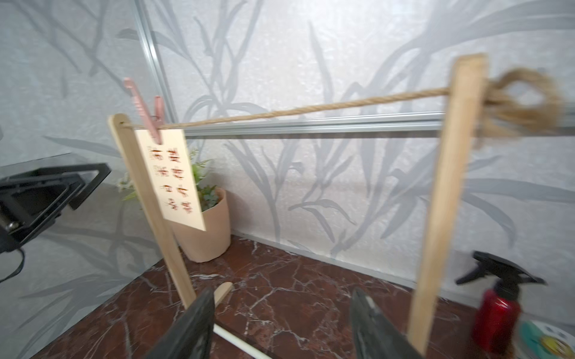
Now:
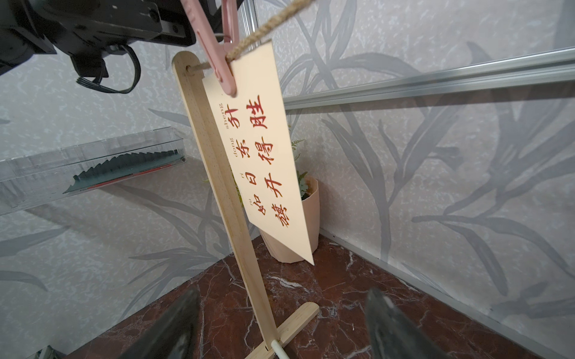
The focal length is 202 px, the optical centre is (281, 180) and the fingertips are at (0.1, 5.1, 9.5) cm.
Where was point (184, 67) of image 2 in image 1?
[119, 122]
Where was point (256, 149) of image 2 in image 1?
[172, 172]
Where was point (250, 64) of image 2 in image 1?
[172, 133]
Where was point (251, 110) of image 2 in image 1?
[170, 153]
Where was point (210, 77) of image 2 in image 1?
[140, 132]
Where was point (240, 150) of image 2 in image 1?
[161, 172]
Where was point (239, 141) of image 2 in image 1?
[160, 167]
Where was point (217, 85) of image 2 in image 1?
[148, 138]
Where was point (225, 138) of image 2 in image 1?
[150, 165]
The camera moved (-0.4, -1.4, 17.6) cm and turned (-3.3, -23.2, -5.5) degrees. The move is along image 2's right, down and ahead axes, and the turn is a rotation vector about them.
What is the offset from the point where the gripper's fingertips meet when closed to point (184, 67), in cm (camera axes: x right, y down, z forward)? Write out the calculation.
Same point in image 1: (119, 122)
Lens distortion: small
Corrected for the turn = (119, 122) rotated by (3.3, 23.2, 5.5) degrees = (228, 112)
Shift in y = 112 - 67 = 45 px
Pixels from centre = 112 - 180 = -68 px
Depth = (focal length × move down - pixels from centre × move ahead) / shift = (202 × (-1.4) - (-68) × 17.6) / 45 = (-282.8 - (-1196.8)) / 45 = 914 / 45 = 20.3 cm
Right of the camera ≈ -9.7 cm
Down from the camera ≈ -10.7 cm
Offset = (right, down, depth) - fingertips = (-9.7, -10.7, 20.3) - (0.1, 5.1, 9.5) = (-9.8, -15.8, 10.8) cm
Between the fingers? no
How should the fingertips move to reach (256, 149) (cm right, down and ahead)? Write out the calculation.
Same point in image 1: (172, 172)
Lens distortion: small
Corrected for the turn = (172, 172) rotated by (3.3, 23.2, 5.5) degrees = (264, 156)
Shift in x = 264 - 256 = 8 px, too small to triangulate
Depth by eye ≈ 18.2 cm
Right of the camera = (x - centre x) × depth / focal length = (256 - 281) × 18.2 / 202 = -2.3 cm
Down from the camera = (y - centre y) × depth / focal length = (149 - 180) × 18.2 / 202 = -2.8 cm
Offset = (right, down, depth) - fingertips = (-2.3, -2.8, 18.2) - (0.1, 5.1, 9.5) = (-2.4, -7.9, 8.7) cm
Between the fingers? no
